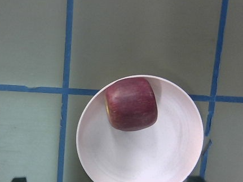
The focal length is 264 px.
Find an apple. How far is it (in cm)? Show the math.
Position in the image: (131, 105)
Opposite edges: (125, 78), (137, 130)
Span in pixels = √((137 - 125)² + (130 - 78)²) = 53 px
Physical span ≈ 7.4 cm
Depth = focal length · physical span / span in pixels = 264 · 7.4 / 53 = 36.9 cm
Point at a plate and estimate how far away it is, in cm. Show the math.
Position in the image: (145, 166)
Opposite edges: (76, 137), (203, 137)
Span in pixels = 203 - 76 = 127 px
Physical span ≈ 19.8 cm
Depth = focal length · physical span / span in pixels = 264 · 19.8 / 127 = 41.2 cm
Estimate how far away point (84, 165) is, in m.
0.412
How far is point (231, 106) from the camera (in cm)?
43.2
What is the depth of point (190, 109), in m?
0.408
